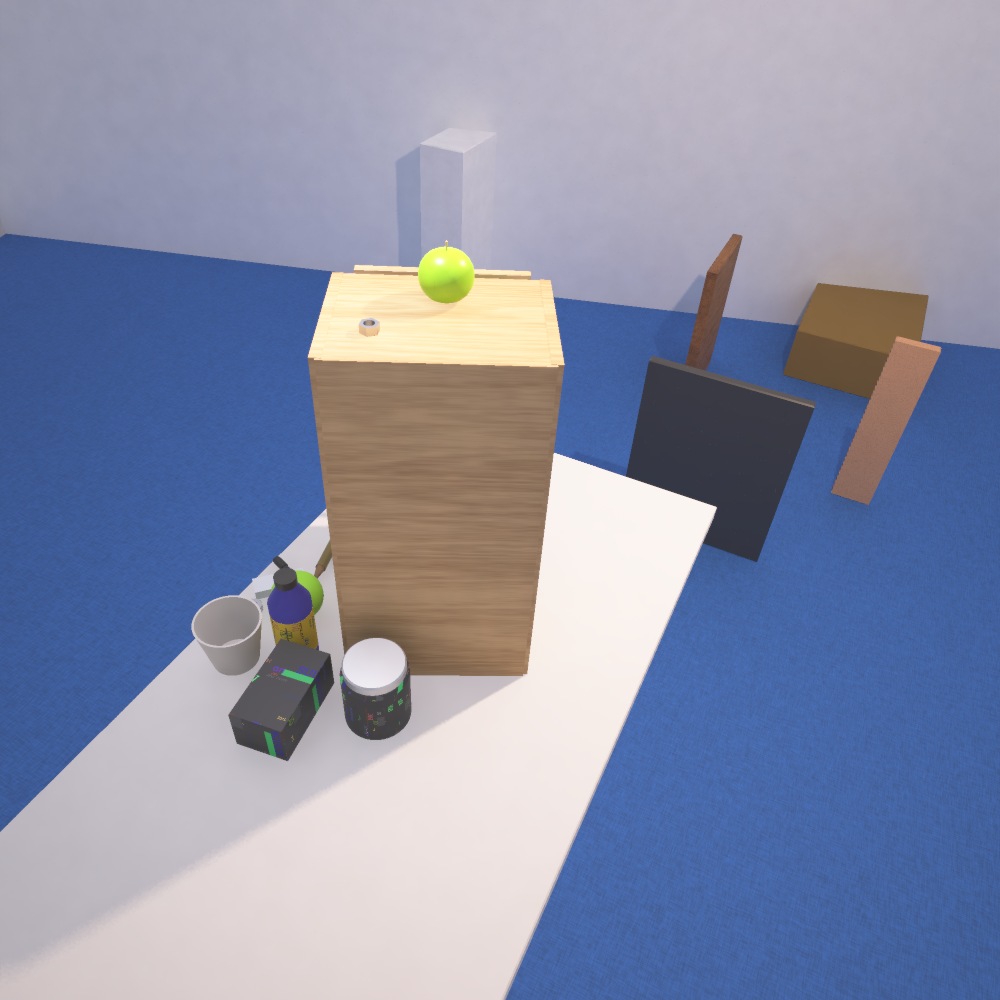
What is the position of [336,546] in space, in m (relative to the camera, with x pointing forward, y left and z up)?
(0.956, 0.195, -0.055)

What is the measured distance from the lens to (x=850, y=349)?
3258 millimetres

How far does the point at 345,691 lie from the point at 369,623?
96 mm

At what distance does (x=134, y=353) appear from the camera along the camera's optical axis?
3323mm

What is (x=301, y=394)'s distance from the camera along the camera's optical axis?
316.2cm

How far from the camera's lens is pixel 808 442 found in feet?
10.146

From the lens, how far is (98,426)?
2.942m

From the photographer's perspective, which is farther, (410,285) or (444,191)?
(444,191)

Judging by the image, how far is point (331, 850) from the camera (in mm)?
936

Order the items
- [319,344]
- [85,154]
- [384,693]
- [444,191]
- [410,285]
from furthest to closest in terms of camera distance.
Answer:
1. [85,154]
2. [444,191]
3. [384,693]
4. [410,285]
5. [319,344]

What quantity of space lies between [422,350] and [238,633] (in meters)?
0.563

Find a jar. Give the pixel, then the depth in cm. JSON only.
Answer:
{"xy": [376, 688], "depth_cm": 97.5}

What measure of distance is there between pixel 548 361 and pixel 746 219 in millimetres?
3094

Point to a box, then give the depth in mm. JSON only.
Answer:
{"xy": [282, 699], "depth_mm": 1009}

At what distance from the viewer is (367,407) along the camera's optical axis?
82.6cm

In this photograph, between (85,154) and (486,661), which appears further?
(85,154)

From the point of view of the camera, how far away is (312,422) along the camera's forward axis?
3.027m

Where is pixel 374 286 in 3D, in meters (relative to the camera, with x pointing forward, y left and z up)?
(0.909, 0.142, 0.242)

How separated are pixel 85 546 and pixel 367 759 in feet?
6.056
